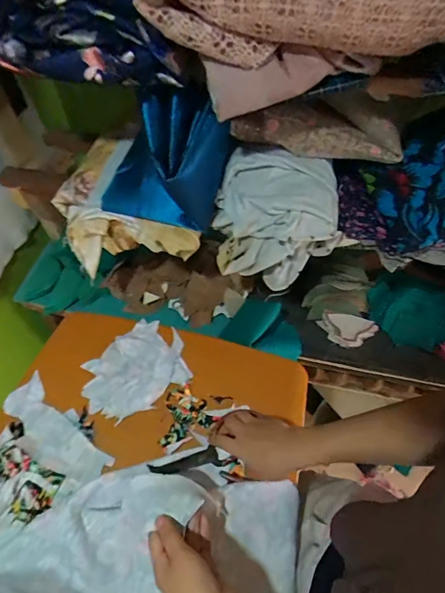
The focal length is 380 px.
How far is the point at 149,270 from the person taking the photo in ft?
2.832

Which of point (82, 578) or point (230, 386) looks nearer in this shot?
point (82, 578)

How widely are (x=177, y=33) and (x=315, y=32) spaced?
0.139 m

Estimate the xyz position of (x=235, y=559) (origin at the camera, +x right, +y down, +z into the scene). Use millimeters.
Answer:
(16, 321, 459)

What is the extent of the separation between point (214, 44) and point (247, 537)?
586mm

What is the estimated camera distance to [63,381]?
2.104 feet

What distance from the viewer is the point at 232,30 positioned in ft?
1.273

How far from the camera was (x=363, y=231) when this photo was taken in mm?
569

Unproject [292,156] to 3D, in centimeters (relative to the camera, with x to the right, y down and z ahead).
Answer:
(10.4, -20.9, 56.0)

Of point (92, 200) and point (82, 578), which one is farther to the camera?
point (92, 200)

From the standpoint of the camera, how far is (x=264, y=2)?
353 millimetres

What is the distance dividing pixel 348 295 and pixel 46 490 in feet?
2.062

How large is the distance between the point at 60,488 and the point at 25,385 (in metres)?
0.184

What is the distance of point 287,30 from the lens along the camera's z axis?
379 mm

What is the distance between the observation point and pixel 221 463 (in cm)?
55.3

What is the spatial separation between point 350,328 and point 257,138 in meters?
0.406

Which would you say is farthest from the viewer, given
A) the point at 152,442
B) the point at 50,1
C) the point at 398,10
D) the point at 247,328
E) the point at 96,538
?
the point at 247,328

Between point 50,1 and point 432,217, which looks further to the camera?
point 432,217

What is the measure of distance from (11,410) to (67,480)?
0.156m

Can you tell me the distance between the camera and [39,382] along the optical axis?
632mm

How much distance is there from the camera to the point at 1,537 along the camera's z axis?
502 mm

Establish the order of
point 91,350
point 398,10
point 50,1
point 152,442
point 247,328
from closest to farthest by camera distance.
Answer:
point 398,10, point 50,1, point 152,442, point 91,350, point 247,328

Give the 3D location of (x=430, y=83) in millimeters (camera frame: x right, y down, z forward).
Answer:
(244, -249, 441)
